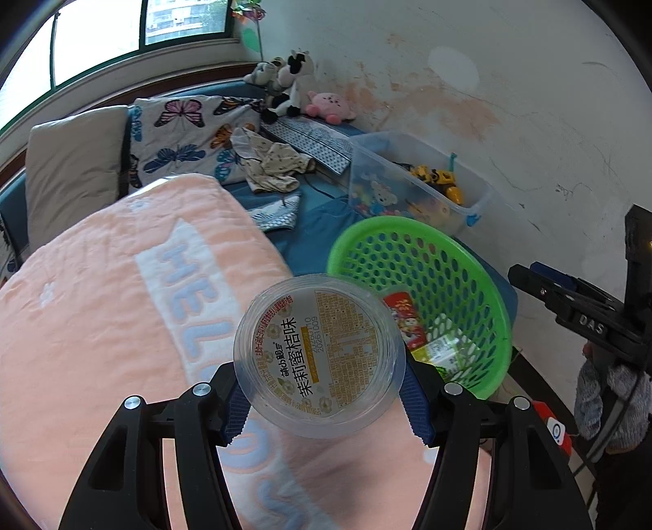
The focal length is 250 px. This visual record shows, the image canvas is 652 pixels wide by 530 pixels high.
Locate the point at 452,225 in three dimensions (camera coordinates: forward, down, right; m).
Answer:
(0.622, -0.145, 0.351)

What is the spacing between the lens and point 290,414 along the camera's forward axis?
0.084 meters

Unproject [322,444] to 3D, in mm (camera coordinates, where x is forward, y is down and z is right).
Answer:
(173, 136, -2)

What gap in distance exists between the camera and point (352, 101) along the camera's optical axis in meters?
0.902

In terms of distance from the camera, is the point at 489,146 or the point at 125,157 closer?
the point at 489,146

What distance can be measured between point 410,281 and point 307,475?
1.146ft

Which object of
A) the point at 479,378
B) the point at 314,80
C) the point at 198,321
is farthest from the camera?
the point at 314,80

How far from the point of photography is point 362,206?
817 millimetres

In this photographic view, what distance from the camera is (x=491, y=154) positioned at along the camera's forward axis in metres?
0.618

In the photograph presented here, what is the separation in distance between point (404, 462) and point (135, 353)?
270 millimetres

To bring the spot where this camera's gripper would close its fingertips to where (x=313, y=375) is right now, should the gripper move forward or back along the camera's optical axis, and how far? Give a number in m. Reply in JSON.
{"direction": "back", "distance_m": 0.034}

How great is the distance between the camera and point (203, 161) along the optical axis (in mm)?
812

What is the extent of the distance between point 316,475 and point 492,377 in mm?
216

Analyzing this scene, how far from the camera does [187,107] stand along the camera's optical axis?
28.36 inches

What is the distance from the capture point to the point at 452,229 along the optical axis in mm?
637

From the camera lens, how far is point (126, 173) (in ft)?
2.312

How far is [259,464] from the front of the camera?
0.156 meters

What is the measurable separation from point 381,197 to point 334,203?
19.4 centimetres

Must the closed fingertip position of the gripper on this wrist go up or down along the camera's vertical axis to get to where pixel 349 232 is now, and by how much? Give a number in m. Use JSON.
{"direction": "up", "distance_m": 0.089}

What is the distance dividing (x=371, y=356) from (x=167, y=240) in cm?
30.3

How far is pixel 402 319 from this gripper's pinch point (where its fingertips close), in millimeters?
269

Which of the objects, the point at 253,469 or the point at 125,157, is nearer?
the point at 253,469

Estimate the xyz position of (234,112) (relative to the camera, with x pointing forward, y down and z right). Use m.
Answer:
(0.854, -0.707, -0.388)

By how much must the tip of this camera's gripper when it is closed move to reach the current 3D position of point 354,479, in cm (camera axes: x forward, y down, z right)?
(2.5, 13.0, 2.4)

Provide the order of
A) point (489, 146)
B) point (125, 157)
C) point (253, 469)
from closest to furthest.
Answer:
point (253, 469) → point (489, 146) → point (125, 157)

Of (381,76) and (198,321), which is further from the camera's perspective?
(381,76)

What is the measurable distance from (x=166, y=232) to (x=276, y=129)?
0.934 m
